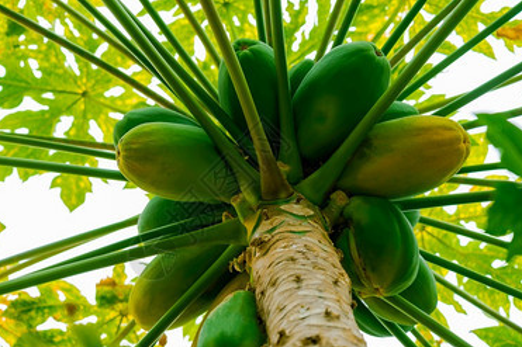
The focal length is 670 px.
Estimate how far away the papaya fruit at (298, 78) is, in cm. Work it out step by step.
Endpoints: (314, 60), (291, 94)
Physical size ≈ 15.4 cm
Apparent size = √((314 − 291)² + (94 − 60)²) = 41 px
Distance from the camera = focal length × physical size ÷ apparent size = 670 × 15.4 ÷ 41 = 251.7 cm
